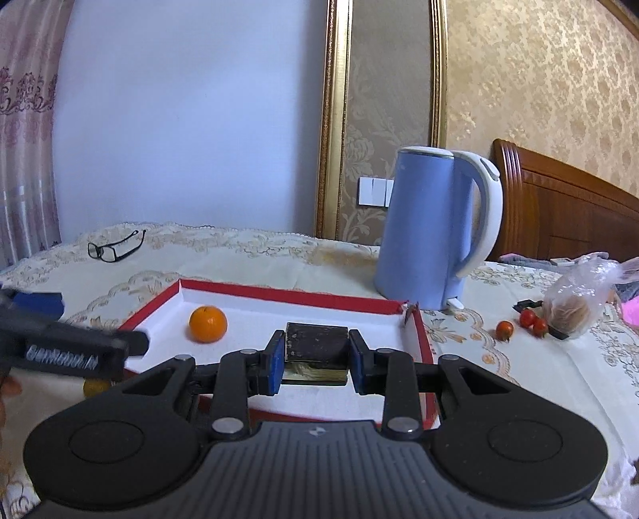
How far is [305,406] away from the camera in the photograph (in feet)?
0.810

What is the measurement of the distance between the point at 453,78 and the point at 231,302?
3.446 ft

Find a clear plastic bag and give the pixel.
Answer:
[575,303]

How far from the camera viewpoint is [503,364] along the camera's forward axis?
29.5 cm

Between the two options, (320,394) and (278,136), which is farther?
(278,136)

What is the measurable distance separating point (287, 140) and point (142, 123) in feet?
1.954

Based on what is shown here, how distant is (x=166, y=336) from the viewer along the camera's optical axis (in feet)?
1.055

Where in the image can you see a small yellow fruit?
(95, 388)

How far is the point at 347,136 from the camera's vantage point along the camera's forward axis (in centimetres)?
88.3

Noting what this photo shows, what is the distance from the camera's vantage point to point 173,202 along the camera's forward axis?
1.038m

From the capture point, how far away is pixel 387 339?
1.129 ft

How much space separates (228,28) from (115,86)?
20.74 inches

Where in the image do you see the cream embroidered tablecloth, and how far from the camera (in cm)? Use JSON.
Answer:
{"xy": [540, 374], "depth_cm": 27.0}

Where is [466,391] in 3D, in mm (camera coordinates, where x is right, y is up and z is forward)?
(39, -33, 66)

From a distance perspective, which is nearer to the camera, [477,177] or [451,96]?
[477,177]

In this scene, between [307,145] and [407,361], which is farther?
[307,145]

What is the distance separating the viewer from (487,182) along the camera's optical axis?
0.317 meters

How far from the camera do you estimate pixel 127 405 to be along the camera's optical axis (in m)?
0.056

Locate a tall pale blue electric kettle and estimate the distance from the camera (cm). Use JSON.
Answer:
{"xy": [431, 236], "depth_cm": 39.4}

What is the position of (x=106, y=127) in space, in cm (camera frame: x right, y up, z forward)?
(-87.4, 58.1, 92.0)

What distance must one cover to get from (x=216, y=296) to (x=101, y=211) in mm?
1064
